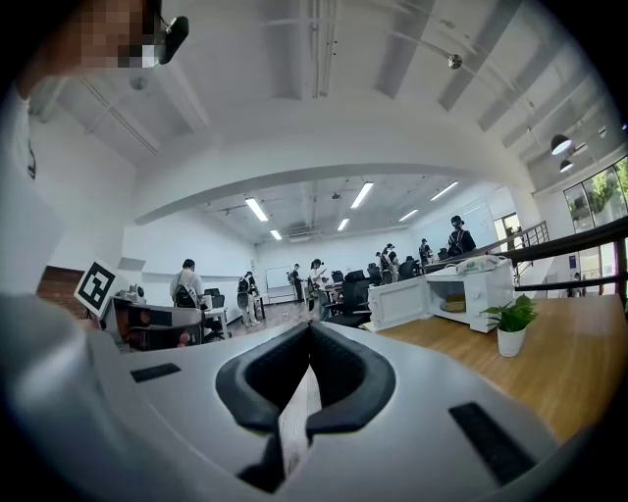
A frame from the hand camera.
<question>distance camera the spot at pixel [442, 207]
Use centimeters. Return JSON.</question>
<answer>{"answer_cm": 425.8}</answer>
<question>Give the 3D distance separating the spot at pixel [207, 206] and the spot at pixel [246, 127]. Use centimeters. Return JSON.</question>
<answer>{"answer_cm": 242.3}</answer>
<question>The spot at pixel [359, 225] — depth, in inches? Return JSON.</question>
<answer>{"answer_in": 212.1}</answer>
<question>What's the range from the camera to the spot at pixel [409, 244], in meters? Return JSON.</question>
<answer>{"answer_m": 5.451}</answer>
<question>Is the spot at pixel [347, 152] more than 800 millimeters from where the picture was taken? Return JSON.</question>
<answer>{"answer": true}</answer>
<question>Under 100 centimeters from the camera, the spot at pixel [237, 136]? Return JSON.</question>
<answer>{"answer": false}</answer>
